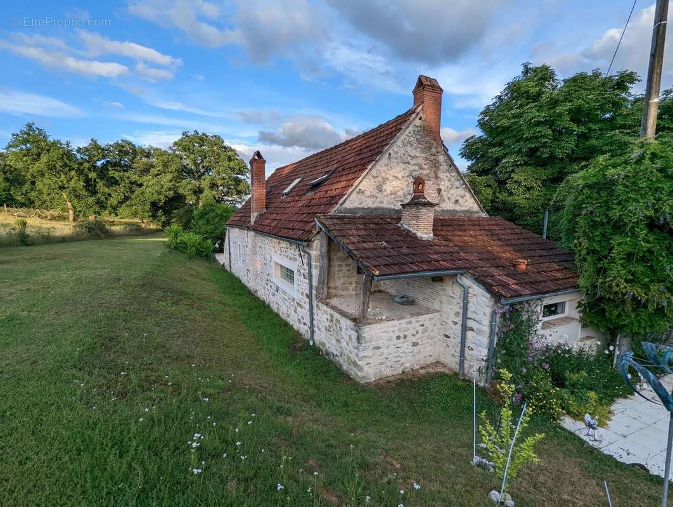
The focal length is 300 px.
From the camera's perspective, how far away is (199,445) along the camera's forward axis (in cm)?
367

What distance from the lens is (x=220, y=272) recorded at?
18.7 meters

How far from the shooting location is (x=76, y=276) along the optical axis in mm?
11328

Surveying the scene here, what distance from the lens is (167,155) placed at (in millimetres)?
37406

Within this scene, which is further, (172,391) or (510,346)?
(510,346)

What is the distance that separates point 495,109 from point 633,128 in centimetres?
649

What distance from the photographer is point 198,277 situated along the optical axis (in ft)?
51.8

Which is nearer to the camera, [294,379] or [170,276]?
[294,379]

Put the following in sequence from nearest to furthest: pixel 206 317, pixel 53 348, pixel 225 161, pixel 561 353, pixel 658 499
pixel 658 499 < pixel 53 348 < pixel 561 353 < pixel 206 317 < pixel 225 161

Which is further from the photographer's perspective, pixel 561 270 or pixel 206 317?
pixel 206 317

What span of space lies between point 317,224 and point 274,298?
4608 millimetres

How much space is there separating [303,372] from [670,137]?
11208mm

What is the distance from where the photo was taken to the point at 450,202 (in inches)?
402

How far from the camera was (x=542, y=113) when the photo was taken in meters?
14.3

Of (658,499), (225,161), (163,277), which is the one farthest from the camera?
(225,161)

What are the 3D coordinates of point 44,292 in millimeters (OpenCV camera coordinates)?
(-8697, 1161, 9023)

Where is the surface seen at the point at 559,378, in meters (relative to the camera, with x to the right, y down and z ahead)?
(4.95, 2.78, 6.71)

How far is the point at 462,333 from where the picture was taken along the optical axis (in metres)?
6.79

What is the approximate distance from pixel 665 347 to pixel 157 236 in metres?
42.3

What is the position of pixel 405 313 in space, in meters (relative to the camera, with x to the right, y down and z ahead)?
(1.66, 1.44, 7.30)

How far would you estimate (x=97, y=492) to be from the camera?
289 cm

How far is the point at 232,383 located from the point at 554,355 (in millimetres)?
7166

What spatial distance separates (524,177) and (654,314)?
1003 cm
